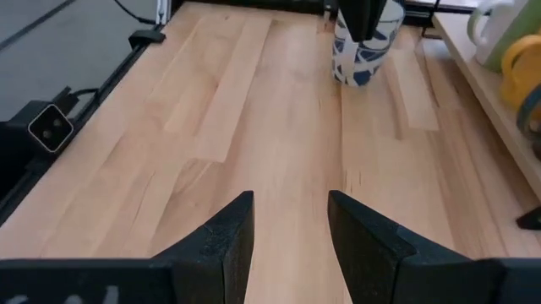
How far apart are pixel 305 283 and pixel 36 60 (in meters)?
2.291

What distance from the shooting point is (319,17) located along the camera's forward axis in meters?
0.570

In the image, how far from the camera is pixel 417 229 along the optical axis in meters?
0.282

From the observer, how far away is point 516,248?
0.273 meters

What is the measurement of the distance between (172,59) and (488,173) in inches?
18.93

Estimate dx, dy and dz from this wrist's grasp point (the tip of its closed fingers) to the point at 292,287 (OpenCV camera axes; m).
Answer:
(0.011, 0.101, 0.133)

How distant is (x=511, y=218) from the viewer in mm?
294

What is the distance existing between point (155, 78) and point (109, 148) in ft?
0.470

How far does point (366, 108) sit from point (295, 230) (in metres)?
0.220

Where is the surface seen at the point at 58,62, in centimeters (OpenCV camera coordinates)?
(-136.8, -59.2, 176.9)

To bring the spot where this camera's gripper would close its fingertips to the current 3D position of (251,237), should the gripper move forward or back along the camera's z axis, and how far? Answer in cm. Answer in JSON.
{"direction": "back", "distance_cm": 1.7}

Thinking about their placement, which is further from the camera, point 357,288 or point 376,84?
point 376,84

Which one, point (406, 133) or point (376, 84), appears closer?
point (406, 133)

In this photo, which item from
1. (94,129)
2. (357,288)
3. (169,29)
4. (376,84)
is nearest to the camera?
(357,288)

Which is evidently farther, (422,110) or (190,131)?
(422,110)

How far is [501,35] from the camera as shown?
0.355 m

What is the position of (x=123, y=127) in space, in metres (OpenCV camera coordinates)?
(-0.188, -0.034, 0.355)

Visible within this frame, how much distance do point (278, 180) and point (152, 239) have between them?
0.470ft

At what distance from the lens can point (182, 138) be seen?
1.134 feet

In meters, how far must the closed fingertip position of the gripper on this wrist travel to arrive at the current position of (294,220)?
0.182

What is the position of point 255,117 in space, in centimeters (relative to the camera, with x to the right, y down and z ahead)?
(-1.7, -4.9, 37.6)

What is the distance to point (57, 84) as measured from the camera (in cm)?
163.2

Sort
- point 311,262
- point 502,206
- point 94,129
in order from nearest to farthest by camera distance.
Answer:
point 311,262 < point 502,206 < point 94,129

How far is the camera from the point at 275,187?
0.307m

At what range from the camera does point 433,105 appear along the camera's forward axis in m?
0.408

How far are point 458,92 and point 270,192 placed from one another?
1.163 feet

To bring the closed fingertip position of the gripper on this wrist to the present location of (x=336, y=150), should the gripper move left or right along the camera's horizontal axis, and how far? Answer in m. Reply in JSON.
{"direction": "right", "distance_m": 0.076}
